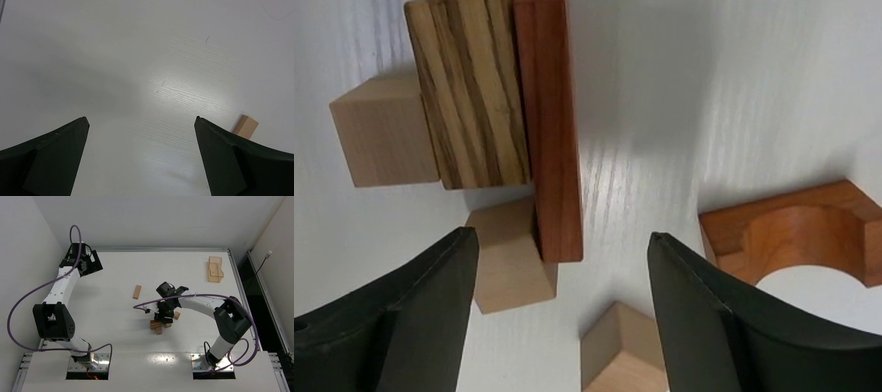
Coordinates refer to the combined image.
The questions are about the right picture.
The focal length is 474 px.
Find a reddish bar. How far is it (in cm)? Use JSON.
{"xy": [547, 126], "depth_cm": 14.6}
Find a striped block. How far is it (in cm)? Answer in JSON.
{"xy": [469, 90], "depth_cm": 13.9}
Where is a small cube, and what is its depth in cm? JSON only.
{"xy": [621, 360], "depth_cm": 18.8}
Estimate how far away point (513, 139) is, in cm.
14.6
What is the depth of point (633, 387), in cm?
19.2
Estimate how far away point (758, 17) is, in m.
0.156
